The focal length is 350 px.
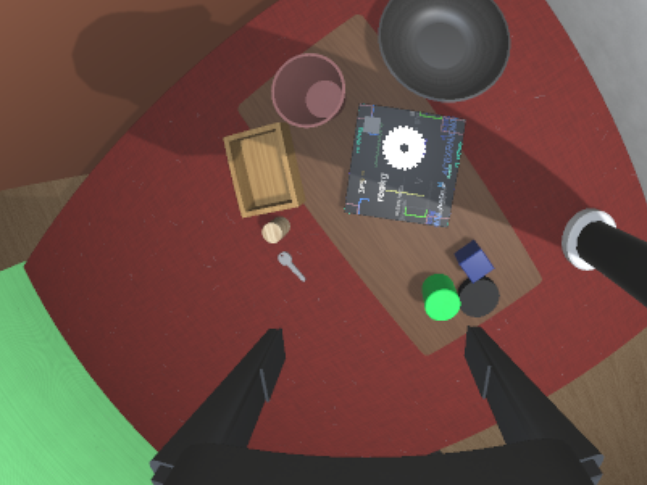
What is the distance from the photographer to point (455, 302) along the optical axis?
419 millimetres

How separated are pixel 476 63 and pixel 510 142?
11.3 centimetres

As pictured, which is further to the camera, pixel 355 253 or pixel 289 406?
pixel 289 406

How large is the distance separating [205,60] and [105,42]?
0.303 metres

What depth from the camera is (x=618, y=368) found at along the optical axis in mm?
1385

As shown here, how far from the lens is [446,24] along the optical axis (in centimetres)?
36.6

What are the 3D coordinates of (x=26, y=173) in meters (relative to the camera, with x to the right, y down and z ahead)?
(-0.817, -0.142, 0.721)

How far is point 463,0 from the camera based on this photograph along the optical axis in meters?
0.338

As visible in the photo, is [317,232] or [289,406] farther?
[289,406]

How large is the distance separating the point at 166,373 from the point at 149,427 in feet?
0.780

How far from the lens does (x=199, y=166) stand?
1.613ft

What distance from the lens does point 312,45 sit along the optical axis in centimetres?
41.1

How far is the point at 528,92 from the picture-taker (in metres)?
0.375

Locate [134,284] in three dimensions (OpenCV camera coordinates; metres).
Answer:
(-0.342, 0.085, 0.583)

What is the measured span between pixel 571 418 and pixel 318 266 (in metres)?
2.006

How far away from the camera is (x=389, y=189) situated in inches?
16.70

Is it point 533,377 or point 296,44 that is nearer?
point 296,44
